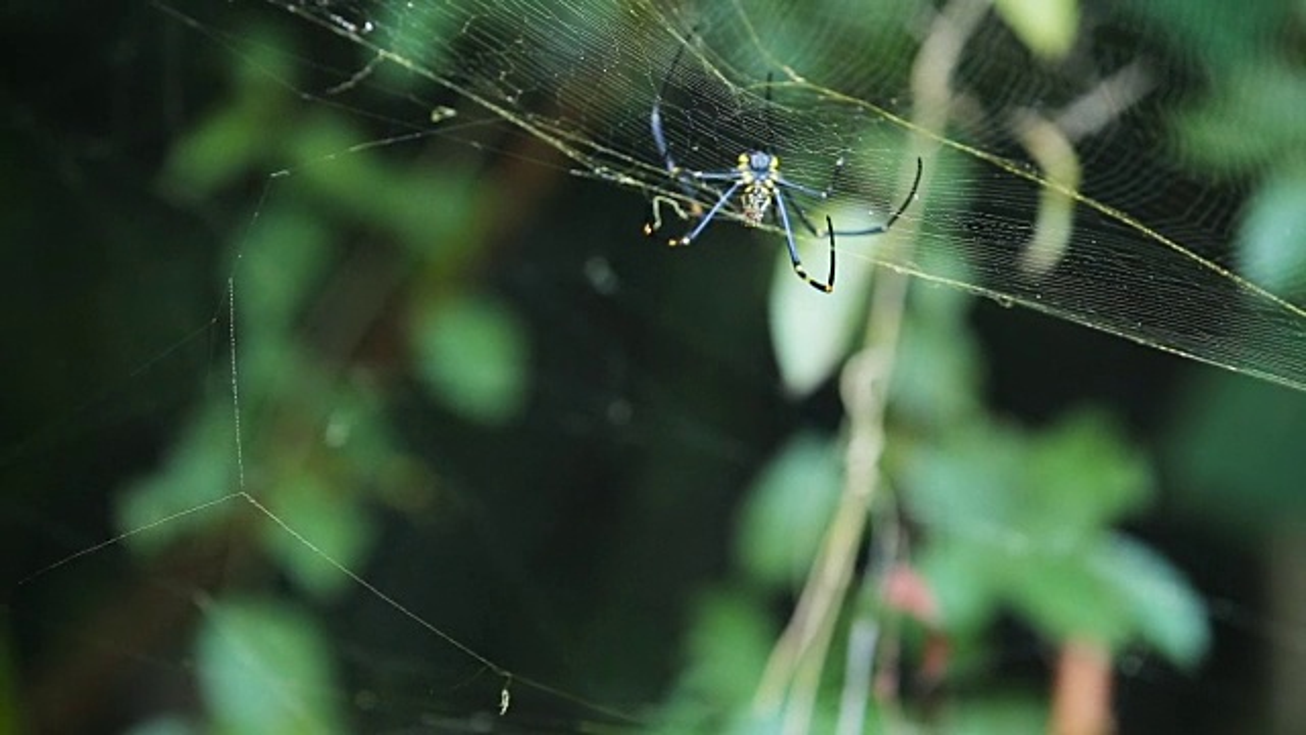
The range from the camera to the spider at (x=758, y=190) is 24.9 inches.
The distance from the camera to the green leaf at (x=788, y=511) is 29.3 inches.
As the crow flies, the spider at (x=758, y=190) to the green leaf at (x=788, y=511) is 5.9 inches.
